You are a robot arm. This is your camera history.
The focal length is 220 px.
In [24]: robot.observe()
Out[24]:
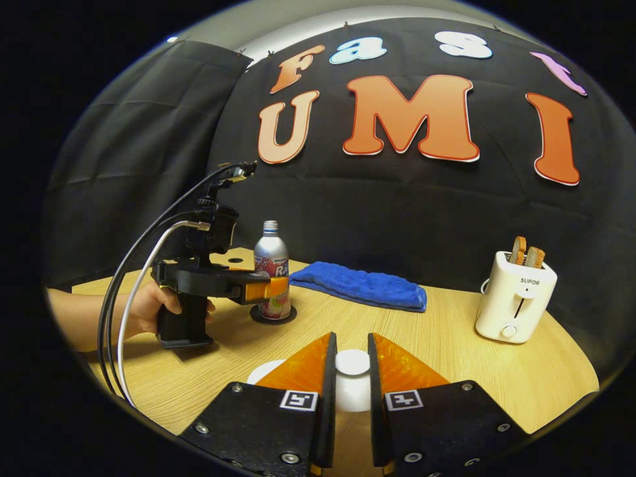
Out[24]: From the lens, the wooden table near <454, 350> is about 0.246m away.
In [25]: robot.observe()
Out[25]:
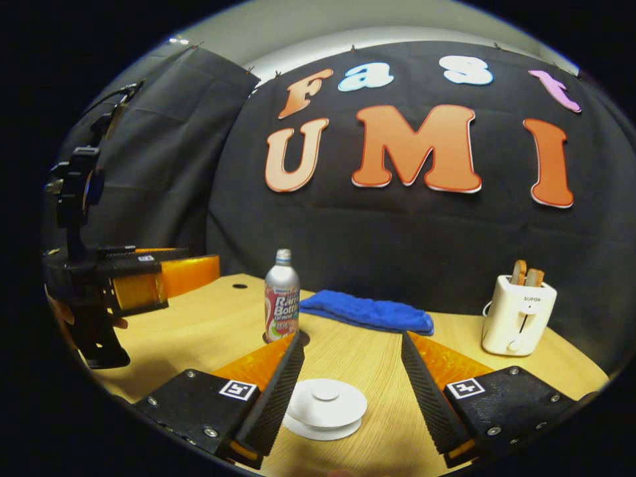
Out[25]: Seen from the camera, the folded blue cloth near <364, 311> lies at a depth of 0.481m.
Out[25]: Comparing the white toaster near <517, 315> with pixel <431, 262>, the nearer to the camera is the white toaster near <517, 315>.
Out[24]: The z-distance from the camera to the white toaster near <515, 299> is 0.210m.
